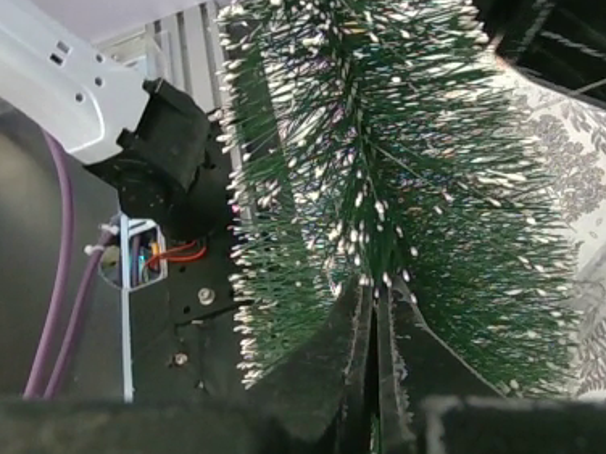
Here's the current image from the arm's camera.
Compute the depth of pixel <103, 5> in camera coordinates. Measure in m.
0.751m

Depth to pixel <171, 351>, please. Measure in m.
0.533m

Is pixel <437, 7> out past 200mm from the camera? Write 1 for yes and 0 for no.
0

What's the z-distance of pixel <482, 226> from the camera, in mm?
138mm

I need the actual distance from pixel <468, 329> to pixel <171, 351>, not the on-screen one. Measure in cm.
42.7cm

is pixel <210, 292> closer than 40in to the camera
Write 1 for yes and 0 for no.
1

